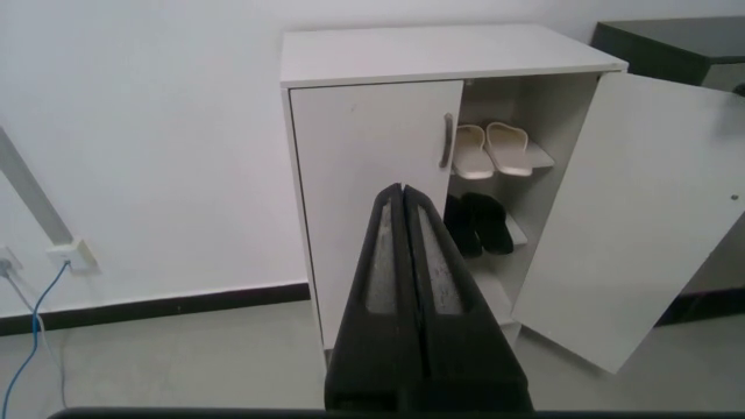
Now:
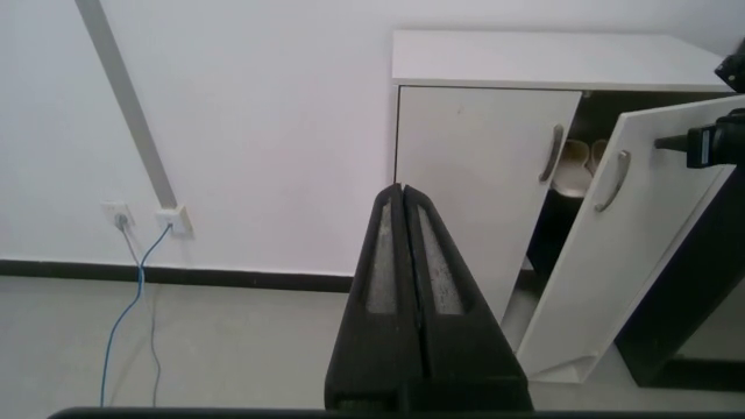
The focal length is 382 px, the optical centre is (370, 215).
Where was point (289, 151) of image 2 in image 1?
[193, 166]
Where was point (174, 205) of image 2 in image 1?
[69, 240]
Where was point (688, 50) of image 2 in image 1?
[554, 37]
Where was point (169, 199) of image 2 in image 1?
[62, 234]
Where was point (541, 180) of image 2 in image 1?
[441, 167]
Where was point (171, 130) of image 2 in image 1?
[51, 157]
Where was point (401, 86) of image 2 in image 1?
[290, 89]
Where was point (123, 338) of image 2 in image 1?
[24, 398]
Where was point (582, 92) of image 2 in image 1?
[464, 81]
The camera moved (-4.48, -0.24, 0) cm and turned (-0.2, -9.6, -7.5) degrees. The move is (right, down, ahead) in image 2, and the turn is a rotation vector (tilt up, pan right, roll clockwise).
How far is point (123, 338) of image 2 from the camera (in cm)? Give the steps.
In image 1: (24, 398)
Lens distortion: small
With the camera's turn undone = (24, 398) rotated by (0.2, 9.6, 7.5) degrees = (109, 337)
Parallax in x = 109 - 123 = -14 px
Pixels from centre = 109 - 370 = -261 px
Depth = (focal length * move right - pixels from centre * move ahead) / parallax = (382 * (-4.48) - (-261) * 0) / (-14) = (-1711.36 - 0) / (-14) = -1711.36 / (-14) = 122.2 cm
